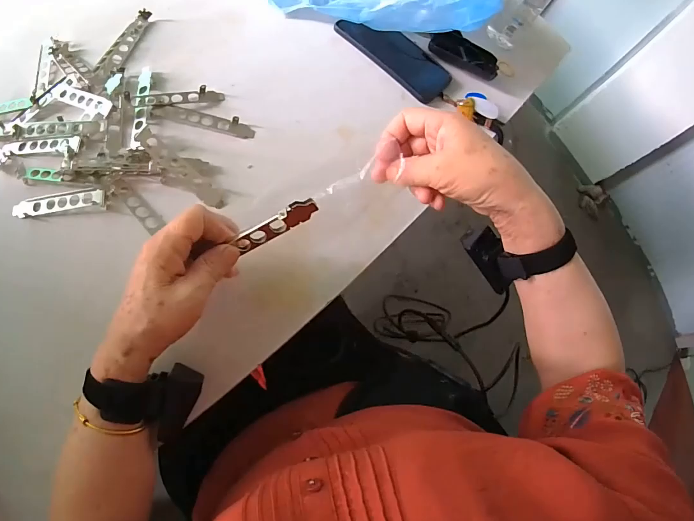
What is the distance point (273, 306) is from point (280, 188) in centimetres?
12.3

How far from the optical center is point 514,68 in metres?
0.541

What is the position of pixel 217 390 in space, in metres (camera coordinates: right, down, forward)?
(-0.116, 0.122, 0.335)

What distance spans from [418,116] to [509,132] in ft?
4.803

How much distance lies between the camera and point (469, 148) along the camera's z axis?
28.9cm

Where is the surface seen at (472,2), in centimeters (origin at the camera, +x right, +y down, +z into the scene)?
(18.4, -33.2, 41.8)

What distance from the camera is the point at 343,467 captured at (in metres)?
0.256

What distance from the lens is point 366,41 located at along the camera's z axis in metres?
0.473

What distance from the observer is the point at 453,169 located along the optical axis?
293 millimetres

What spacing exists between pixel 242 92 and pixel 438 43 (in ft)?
0.949

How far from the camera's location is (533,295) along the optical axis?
32.9 centimetres

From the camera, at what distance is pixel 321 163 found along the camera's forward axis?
1.348 feet

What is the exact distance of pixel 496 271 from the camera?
36.3cm

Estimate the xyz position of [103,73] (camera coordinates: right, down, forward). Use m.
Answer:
(-0.281, -0.225, 0.360)

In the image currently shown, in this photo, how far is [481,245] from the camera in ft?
1.187

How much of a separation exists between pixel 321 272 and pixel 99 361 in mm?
223

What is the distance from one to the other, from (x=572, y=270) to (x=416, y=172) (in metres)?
0.162
